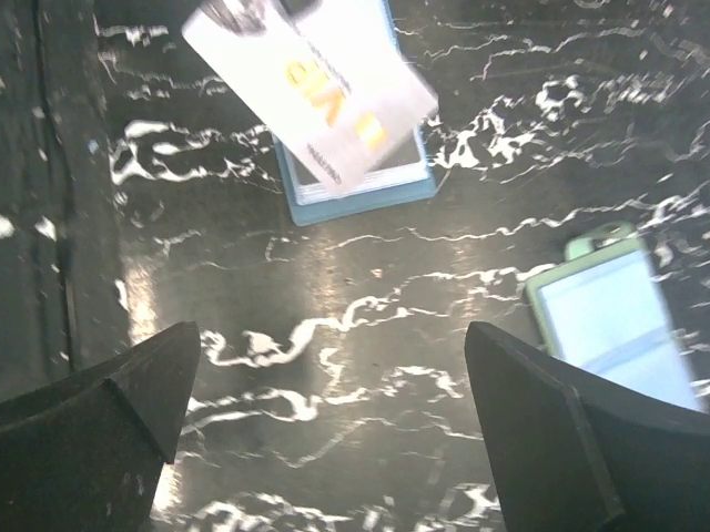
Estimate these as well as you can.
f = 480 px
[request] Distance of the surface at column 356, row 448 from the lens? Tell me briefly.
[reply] From the viewpoint of this photo, the surface at column 356, row 448 is 316 mm away.
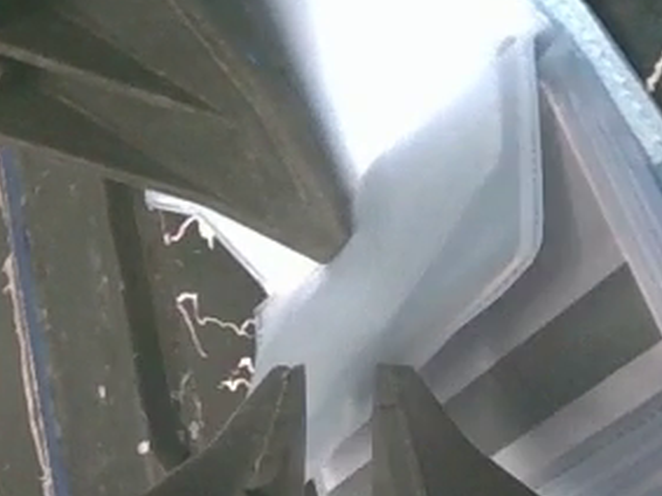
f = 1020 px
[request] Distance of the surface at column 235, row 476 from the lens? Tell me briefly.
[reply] From the viewpoint of this photo, the surface at column 235, row 476 is 102 mm away.
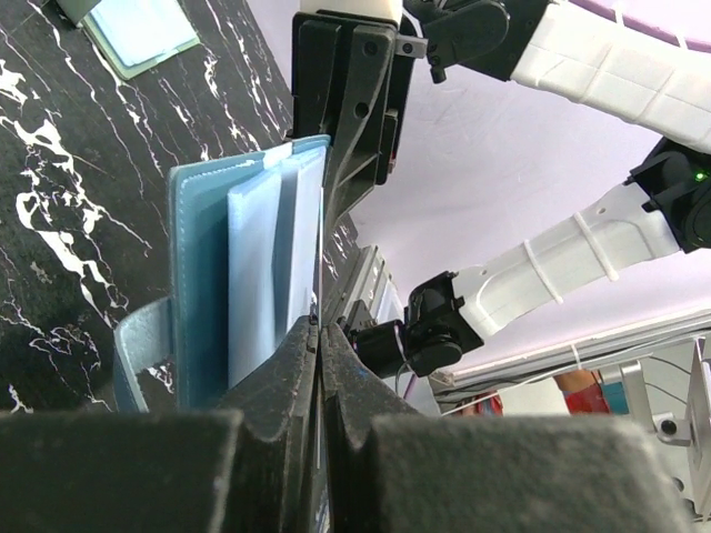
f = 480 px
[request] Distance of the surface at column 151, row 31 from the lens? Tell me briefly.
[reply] From the viewpoint of this photo, the surface at column 151, row 31 is 392 mm away.
